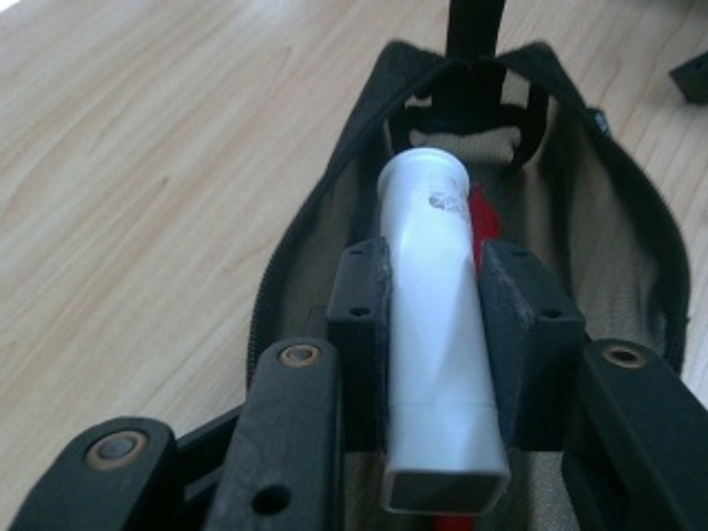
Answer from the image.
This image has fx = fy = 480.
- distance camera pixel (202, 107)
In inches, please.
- 9.9 inches
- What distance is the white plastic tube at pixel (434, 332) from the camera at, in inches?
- 3.6 inches
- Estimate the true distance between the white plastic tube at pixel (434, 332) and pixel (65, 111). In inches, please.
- 10.1 inches
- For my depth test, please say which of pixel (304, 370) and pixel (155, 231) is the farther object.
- pixel (155, 231)
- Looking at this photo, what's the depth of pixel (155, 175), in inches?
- 9.2 inches
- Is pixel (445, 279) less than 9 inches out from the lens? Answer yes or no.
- yes
